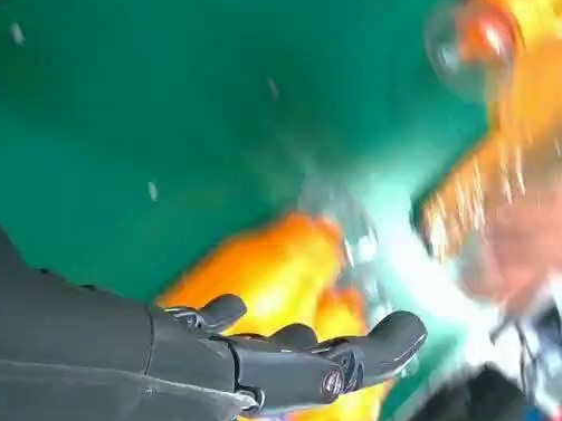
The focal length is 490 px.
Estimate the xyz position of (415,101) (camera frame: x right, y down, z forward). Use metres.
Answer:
(0.099, -0.080, 0.350)

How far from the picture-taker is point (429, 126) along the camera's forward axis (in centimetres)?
38.0

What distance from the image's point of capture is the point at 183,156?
25.9cm

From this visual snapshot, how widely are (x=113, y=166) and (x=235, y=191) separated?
0.08 meters

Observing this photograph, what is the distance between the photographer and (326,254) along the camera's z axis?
30.5 cm

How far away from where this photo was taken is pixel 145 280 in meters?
0.29

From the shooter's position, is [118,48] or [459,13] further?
[459,13]

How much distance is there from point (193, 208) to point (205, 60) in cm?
8.6

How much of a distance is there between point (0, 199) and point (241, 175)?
0.13 m

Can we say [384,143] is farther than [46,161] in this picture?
Yes

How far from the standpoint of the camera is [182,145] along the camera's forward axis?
10.07 inches

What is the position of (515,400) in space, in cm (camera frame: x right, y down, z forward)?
(42.8, 34.7, 85.5)

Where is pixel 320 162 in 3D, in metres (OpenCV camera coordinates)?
(0.027, -0.032, 0.326)

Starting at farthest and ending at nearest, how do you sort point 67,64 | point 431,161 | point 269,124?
point 431,161 > point 269,124 > point 67,64

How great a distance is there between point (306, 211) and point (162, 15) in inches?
6.80

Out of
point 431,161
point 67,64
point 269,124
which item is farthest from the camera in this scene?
point 431,161

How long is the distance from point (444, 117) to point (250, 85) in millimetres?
194

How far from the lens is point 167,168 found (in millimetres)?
258

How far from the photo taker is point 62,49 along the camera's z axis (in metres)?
0.20

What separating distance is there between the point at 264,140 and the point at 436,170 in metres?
0.20

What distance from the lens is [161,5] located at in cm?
21.0

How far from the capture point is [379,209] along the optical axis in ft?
1.32
